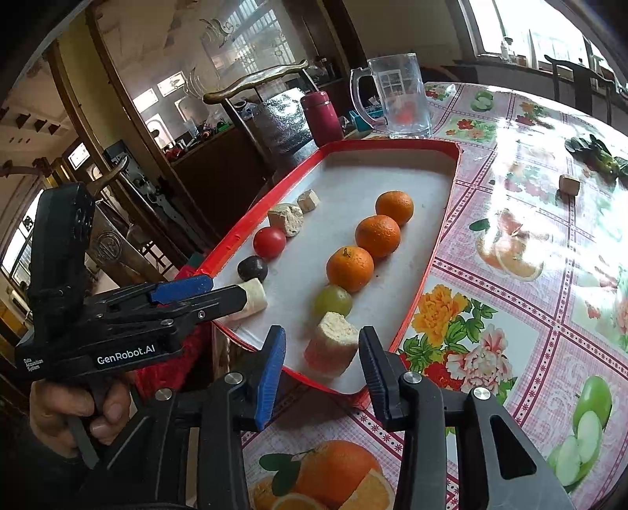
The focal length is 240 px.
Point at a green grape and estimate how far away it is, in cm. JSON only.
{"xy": [332, 298], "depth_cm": 15.9}
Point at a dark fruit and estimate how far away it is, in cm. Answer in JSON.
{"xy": [251, 268], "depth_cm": 21.2}
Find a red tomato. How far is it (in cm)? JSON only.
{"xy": [269, 241], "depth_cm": 22.8}
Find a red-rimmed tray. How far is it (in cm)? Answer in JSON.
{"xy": [347, 174], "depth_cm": 30.9}
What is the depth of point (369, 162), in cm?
31.0
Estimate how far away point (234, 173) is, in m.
1.08
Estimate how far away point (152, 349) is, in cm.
9.2
